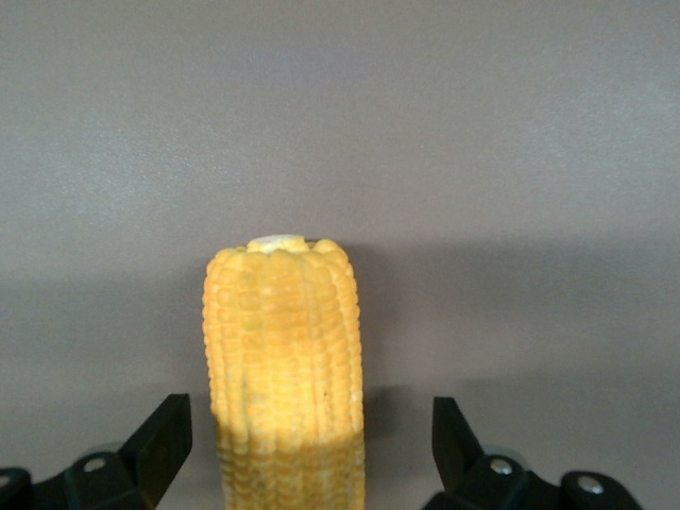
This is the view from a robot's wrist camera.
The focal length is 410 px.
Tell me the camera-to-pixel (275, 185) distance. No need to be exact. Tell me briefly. Roughly 16 centimetres from the viewpoint.
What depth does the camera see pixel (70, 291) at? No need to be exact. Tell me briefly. 16 centimetres or so.
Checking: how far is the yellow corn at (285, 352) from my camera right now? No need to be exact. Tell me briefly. I'd say 12 centimetres.
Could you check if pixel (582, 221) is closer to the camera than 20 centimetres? yes
